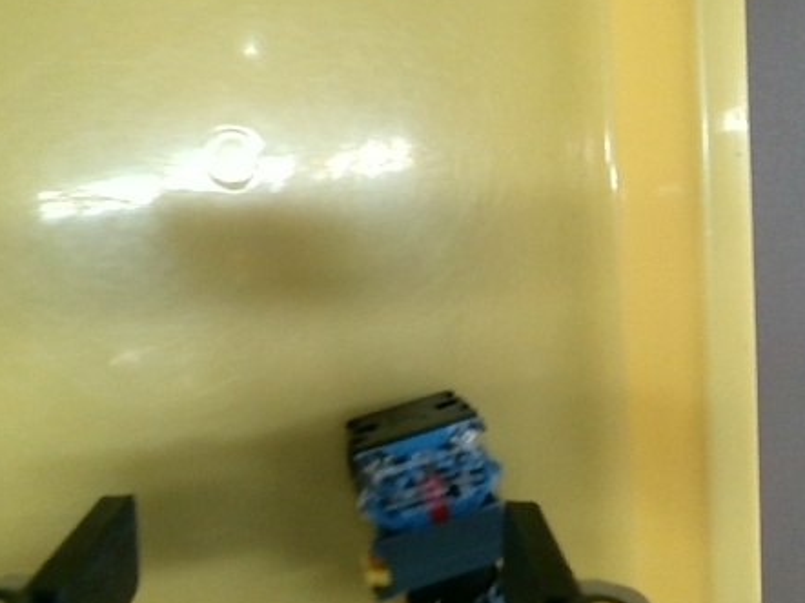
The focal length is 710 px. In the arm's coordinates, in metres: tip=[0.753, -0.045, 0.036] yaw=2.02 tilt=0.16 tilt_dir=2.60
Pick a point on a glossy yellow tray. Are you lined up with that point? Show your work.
Glossy yellow tray: pixel (212, 143)
Spot straight below the gripper: (315, 473)
Error right in the picture ≈ -0.027 m
Error up in the picture ≈ 0.094 m
Picture right, in the arm's axes = (cos(yaw), sin(yaw)) = (cos(2.02), sin(2.02)) = (-0.434, 0.901)
Picture up, in the arm's axes = (-sin(yaw), cos(yaw)) = (-0.901, -0.434)
Move = error right × picture right + error up × picture up = -0.027 × (-0.434, 0.901) + 0.094 × (-0.901, -0.434) = (-0.073, -0.065) m
New position = tip + move = (0.753, -0.045) + (-0.073, -0.065) = (0.680, -0.110) m
Distance to move = √((-0.073)² + (-0.065)²) = 0.098 m
Lined up (within 0.02 m)? 0.098 ≥ 0.02, so no
